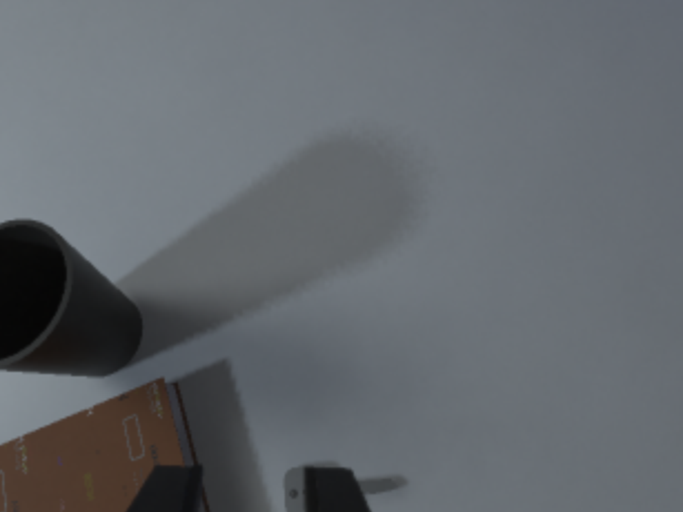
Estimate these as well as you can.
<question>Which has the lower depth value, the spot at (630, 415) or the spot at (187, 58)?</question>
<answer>the spot at (630, 415)</answer>
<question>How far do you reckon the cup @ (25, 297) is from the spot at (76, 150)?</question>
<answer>0.126 m</answer>
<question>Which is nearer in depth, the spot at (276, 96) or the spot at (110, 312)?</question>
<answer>the spot at (110, 312)</answer>
